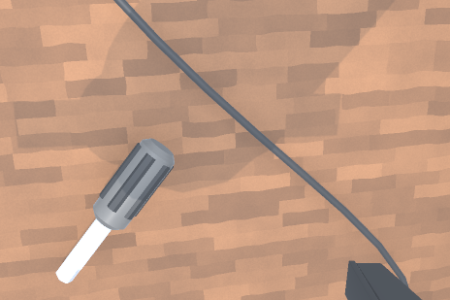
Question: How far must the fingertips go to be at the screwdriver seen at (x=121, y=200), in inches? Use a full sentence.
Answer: The straight-line distance between the gripper tips and the screwdriver seen at (x=121, y=200) is 4.0 in.

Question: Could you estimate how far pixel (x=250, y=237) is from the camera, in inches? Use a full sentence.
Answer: Looking through the camera, pixel (x=250, y=237) is about 10.0 in away.

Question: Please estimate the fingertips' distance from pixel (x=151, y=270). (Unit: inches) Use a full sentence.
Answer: The Euclidean distance from the gripper fingertips to pixel (x=151, y=270) is 5.6 in.

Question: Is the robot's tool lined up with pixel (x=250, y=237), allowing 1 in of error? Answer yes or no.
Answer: No.

